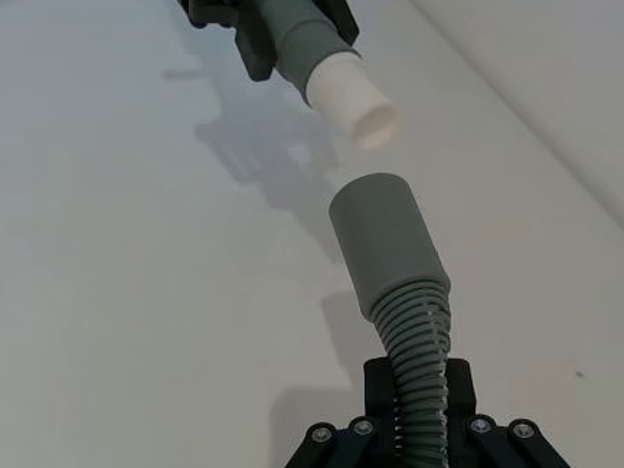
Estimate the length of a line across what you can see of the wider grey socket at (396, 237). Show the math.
Physical size ≈ 2.7 cm
Endpoints: (345, 256), (427, 227)
Apparent size = sqrt((427 - 345)^2 + (256 - 227)^2) = 87 px
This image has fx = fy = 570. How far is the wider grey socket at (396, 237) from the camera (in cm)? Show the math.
Distance from the camera = focal length * physical size / apparent size = 570 * 2.7 / 87 = 17.7 cm
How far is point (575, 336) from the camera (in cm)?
39.9
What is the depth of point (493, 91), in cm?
61.1
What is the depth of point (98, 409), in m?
0.280
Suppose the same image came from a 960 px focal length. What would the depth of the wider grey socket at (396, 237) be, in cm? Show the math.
Distance from the camera = focal length * physical size / apparent size = 960 * 2.7 / 87 = 29.8 cm
